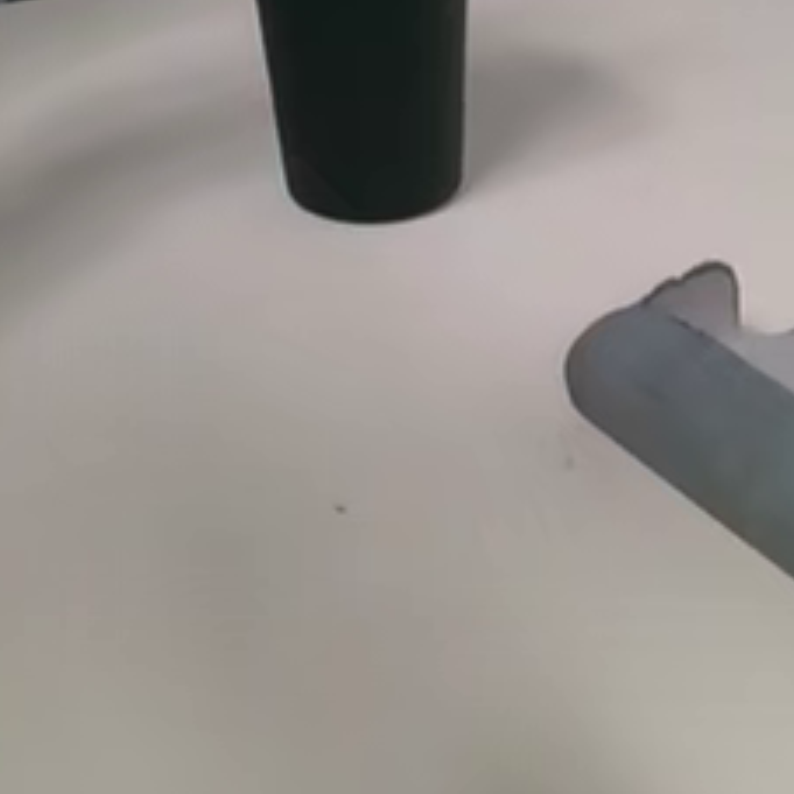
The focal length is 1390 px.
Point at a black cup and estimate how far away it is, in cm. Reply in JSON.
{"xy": [369, 127], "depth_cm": 43.2}
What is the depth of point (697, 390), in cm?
30.1
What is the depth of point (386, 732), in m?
0.26
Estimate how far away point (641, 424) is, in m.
0.32
